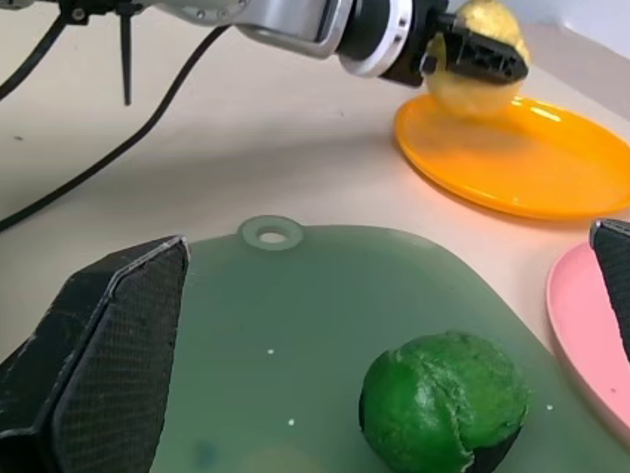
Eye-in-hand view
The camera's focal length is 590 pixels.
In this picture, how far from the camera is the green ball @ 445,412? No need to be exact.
8 in
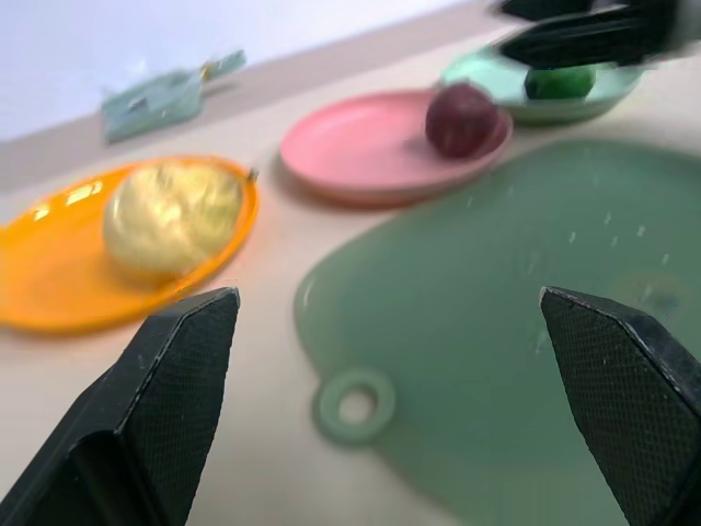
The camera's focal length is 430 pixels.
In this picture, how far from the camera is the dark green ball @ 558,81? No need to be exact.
15 in
